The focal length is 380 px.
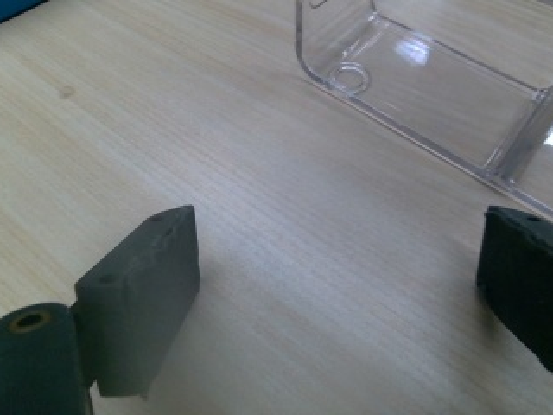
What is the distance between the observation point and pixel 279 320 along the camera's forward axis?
9.9cm

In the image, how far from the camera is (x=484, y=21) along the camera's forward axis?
153 millimetres

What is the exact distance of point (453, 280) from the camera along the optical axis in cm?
10.0

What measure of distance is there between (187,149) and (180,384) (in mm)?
72

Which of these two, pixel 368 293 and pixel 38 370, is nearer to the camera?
pixel 38 370

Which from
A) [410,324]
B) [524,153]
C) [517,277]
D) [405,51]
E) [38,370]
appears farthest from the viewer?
[405,51]

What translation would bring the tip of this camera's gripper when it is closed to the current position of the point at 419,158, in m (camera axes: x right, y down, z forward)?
(0.030, -0.023, 0.010)

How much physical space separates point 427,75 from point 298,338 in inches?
4.23

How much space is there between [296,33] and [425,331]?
0.121m

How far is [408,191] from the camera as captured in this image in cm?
11.5

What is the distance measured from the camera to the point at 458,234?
4.21 inches

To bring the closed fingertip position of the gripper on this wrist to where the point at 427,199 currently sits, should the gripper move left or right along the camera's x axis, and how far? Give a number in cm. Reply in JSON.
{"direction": "right", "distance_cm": 2.9}

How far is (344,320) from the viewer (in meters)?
0.098

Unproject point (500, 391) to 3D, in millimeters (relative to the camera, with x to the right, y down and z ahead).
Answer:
(54, 45, 87)

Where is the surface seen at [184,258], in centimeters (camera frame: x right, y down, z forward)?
(-2.0, 1.1, 8.4)

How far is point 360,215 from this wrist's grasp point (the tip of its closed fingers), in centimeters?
0.9

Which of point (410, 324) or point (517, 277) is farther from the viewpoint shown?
point (410, 324)

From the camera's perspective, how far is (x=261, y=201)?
11.7 cm

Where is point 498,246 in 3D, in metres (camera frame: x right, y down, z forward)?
(0.049, 0.009, 0.079)

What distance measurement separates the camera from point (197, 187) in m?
0.121

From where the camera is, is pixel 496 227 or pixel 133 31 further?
pixel 133 31

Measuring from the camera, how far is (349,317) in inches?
3.86

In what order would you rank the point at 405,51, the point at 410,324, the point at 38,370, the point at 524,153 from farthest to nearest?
1. the point at 405,51
2. the point at 524,153
3. the point at 410,324
4. the point at 38,370

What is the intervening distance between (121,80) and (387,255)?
0.384 feet

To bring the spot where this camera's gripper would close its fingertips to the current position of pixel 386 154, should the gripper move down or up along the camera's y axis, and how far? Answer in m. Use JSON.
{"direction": "up", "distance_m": 0.024}

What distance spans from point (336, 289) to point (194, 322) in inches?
1.52

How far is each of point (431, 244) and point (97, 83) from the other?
13.3 cm
